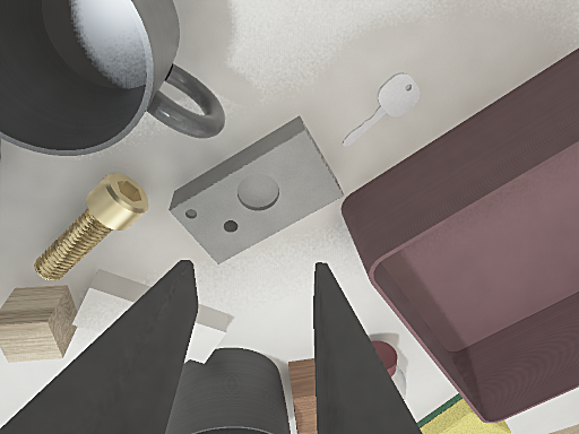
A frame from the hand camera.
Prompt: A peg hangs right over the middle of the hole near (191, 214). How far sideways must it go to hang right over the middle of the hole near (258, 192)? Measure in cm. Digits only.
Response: 4.3

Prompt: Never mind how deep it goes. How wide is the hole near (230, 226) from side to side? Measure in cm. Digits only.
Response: 0.9

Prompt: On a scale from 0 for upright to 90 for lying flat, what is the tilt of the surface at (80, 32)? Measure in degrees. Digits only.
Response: 90

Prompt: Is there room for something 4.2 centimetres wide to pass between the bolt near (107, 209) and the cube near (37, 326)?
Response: no

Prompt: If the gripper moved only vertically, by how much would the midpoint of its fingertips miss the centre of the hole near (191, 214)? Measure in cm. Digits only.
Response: 6.9

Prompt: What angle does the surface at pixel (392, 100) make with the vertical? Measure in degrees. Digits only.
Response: 90

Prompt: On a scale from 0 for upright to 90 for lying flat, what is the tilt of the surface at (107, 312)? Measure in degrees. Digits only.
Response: 90

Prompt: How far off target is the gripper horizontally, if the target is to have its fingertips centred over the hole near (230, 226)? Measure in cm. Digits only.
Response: 7.1

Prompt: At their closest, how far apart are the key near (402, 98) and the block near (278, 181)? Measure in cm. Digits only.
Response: 1.4

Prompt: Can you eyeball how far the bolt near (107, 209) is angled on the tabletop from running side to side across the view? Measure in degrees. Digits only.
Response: 41

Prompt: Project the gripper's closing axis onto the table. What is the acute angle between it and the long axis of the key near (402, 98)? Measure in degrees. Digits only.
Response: 44

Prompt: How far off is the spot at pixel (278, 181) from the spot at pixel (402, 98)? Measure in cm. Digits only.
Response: 9.0

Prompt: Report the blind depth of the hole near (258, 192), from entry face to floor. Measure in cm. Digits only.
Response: 0.4

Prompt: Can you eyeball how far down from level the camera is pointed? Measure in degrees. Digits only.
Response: 58

